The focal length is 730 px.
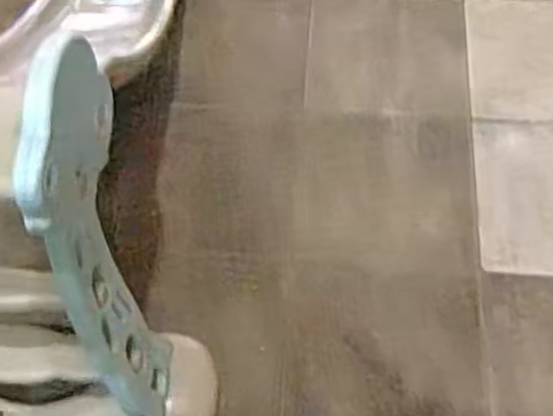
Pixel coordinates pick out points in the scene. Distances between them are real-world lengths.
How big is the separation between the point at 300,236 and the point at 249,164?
0.216 meters

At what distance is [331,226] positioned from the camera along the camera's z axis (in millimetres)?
1654

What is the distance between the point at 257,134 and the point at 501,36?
678mm

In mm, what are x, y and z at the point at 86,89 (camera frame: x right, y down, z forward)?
(-287, -179, 1079)

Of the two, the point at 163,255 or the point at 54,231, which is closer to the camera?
the point at 54,231

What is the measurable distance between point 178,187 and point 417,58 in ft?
2.252

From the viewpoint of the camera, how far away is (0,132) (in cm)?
117.2

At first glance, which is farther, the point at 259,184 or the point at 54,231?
the point at 259,184

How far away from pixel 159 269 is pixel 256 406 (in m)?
0.375

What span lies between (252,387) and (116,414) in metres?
0.274

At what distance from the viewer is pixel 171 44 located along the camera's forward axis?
5.942ft

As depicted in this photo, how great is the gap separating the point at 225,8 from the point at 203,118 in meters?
0.334

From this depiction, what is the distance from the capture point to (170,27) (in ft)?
6.027

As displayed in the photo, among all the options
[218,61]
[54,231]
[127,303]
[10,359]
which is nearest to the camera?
[54,231]

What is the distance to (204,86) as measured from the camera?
1777 mm

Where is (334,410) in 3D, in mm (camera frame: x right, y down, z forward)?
(111, 393, 1429)

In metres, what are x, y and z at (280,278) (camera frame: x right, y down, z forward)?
(0.008, 0.155, 1.605)

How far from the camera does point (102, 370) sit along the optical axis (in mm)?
1200

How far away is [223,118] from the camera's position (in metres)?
1.752

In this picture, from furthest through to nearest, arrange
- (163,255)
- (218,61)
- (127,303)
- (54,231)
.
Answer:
(218,61)
(163,255)
(127,303)
(54,231)

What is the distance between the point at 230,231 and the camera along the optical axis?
1.652 metres

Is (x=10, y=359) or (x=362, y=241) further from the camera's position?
(x=362, y=241)

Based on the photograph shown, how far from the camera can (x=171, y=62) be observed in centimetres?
178.9
